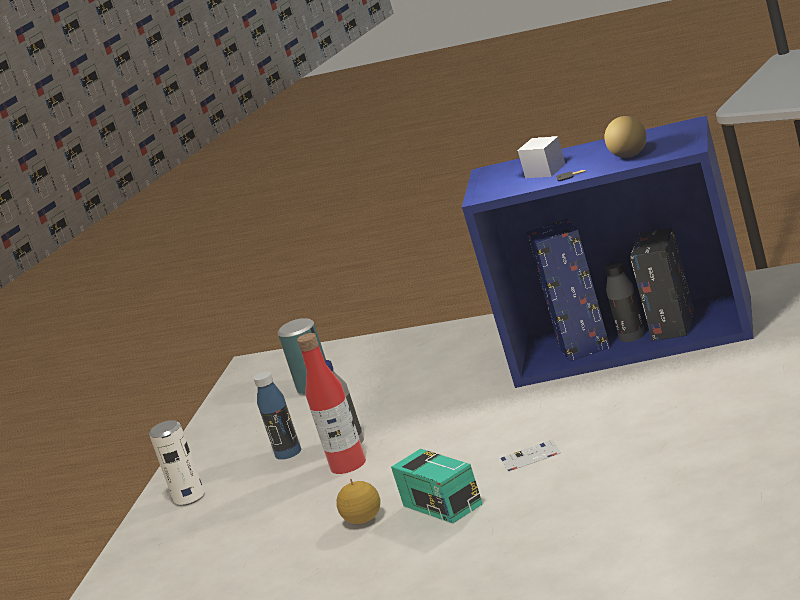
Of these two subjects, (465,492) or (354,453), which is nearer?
(465,492)

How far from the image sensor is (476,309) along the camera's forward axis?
562.1 centimetres

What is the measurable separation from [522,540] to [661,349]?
558 millimetres

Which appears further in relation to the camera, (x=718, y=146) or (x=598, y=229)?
(x=718, y=146)

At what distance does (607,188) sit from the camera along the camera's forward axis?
3583 mm

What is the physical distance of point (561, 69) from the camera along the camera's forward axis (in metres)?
7.392

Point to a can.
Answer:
(176, 462)

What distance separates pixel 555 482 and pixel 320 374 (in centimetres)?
43.0

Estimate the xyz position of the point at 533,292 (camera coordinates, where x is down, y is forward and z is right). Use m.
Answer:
(-0.013, 3.674, 0.228)

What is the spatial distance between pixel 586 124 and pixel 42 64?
1.811 m

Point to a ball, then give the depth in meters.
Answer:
(625,137), 3.392 meters

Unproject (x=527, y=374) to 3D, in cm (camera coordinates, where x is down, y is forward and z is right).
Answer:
(12.3, 355.8, 21.1)

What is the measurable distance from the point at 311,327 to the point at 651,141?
0.690 metres

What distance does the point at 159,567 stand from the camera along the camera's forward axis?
10.907 ft

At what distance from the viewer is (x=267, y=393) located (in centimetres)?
352.1

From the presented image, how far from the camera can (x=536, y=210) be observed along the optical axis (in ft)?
11.855

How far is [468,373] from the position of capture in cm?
366.7

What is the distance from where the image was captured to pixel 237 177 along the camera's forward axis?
23.985 ft

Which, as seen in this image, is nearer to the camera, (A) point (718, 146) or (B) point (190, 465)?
(B) point (190, 465)
